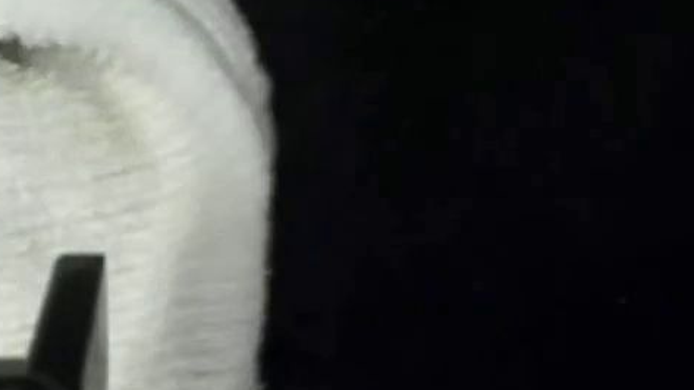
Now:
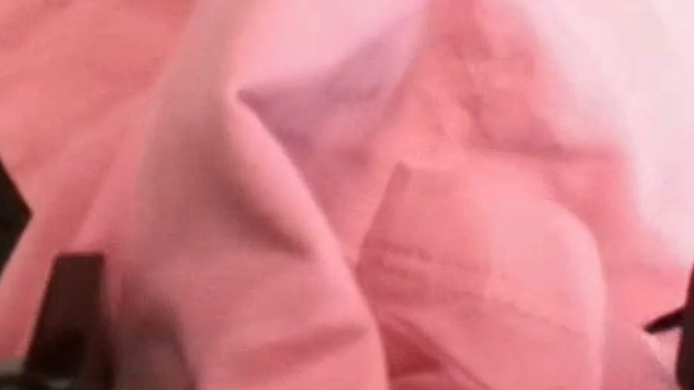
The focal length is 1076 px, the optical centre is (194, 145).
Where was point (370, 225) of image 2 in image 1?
out of view
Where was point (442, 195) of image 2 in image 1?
out of view
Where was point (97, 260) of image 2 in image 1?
on the gripper
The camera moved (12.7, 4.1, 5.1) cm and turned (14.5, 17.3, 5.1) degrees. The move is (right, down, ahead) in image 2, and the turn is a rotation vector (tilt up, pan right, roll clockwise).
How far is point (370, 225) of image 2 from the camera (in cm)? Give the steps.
In image 1: out of view, so can't triangulate
Estimated depth: about 17.8 cm
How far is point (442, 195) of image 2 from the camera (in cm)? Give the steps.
In image 1: out of view, so can't triangulate
Estimated depth: about 17.9 cm
